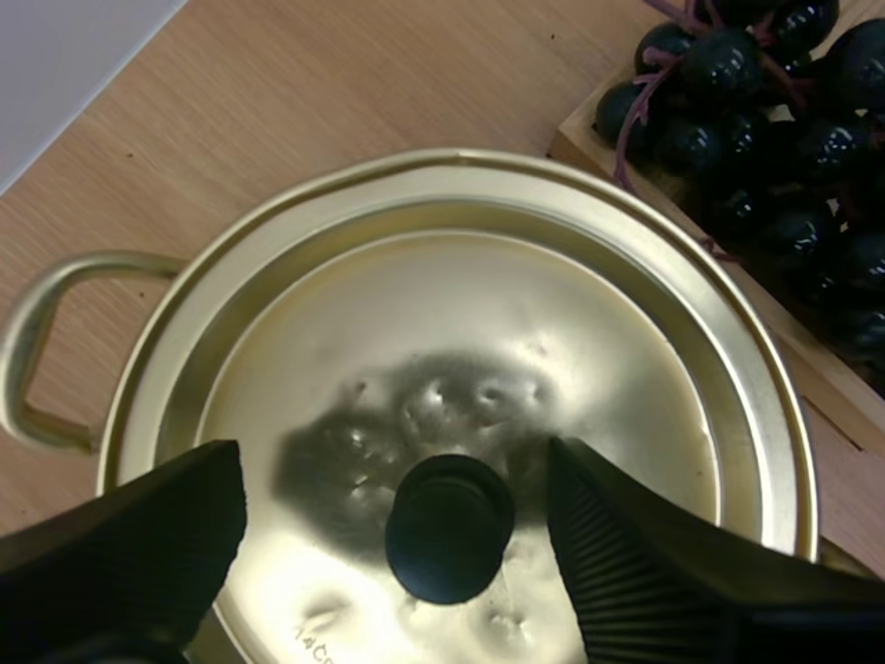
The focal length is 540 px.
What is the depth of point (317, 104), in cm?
20.9
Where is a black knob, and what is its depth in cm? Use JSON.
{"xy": [450, 529], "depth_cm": 10.2}
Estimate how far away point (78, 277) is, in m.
0.12
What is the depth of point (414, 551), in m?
0.10
